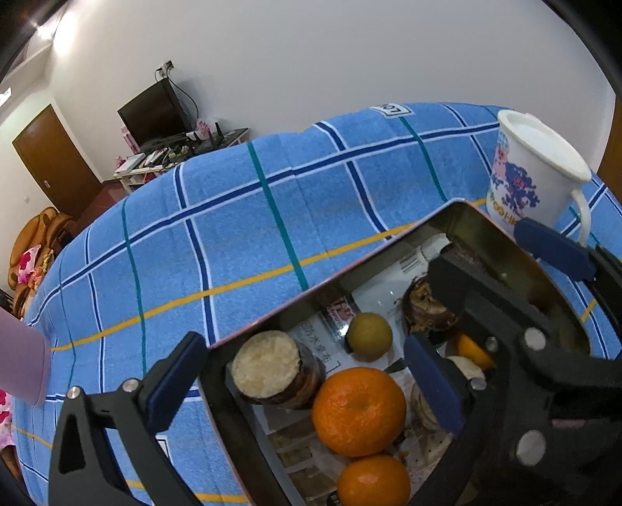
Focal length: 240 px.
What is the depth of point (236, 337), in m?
0.115
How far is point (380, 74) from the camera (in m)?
0.738
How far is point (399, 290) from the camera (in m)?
0.152
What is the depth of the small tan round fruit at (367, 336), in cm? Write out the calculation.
Physical size ~ 2.5 cm
Endpoints: (350, 346), (389, 324)
Apparent size = sqrt((389 - 350)**2 + (346 - 324)**2) = 45 px
Distance from the camera = focal length * physical size / apparent size = 240 * 2.5 / 45 = 13.3 cm
